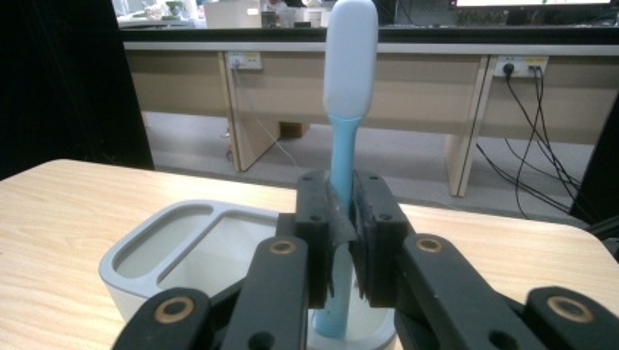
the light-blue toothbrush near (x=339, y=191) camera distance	9.8 centimetres.
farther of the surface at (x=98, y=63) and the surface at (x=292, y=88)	The surface at (x=292, y=88).
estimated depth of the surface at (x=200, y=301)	5.8 centimetres.
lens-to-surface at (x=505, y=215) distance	142.4 centimetres.
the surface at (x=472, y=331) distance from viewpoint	4.8 centimetres.
